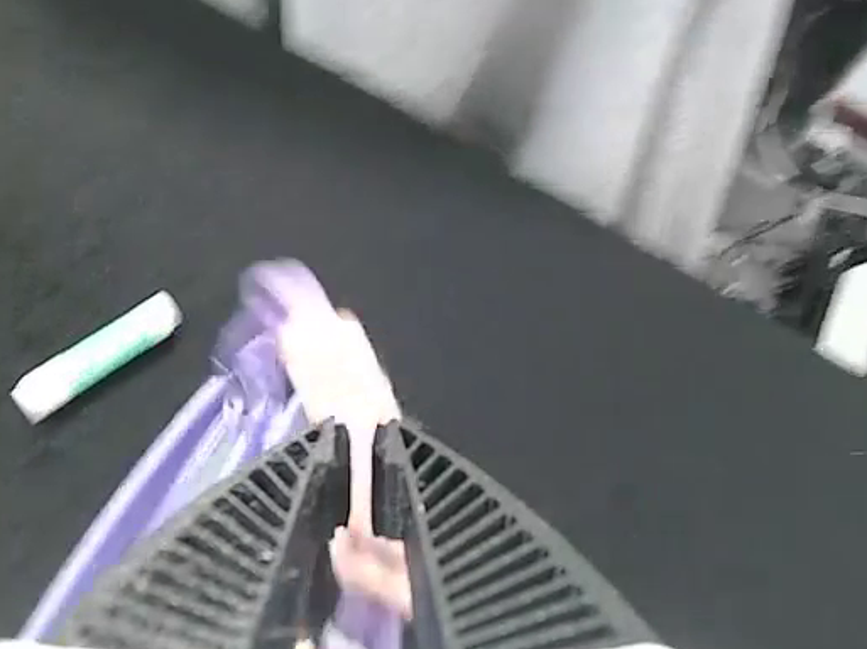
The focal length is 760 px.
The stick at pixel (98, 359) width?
I'd say 24 millimeters.
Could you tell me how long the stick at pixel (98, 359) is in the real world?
96 millimeters.
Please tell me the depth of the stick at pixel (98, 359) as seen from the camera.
The camera is 407 millimeters from the stick at pixel (98, 359).
